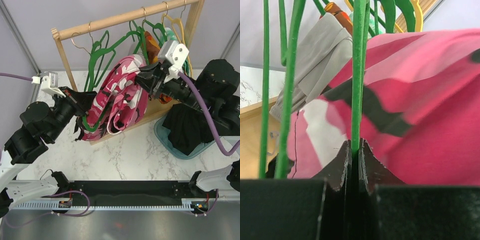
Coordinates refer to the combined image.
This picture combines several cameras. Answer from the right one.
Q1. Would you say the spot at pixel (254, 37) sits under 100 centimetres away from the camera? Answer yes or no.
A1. yes

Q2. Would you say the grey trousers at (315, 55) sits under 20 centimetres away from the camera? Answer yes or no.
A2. no

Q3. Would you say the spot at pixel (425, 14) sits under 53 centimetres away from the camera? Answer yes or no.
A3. no

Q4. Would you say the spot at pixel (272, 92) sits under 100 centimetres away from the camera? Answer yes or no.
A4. yes

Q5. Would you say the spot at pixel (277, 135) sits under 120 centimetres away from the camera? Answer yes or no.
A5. yes

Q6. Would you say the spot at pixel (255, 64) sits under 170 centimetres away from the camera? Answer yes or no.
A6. yes

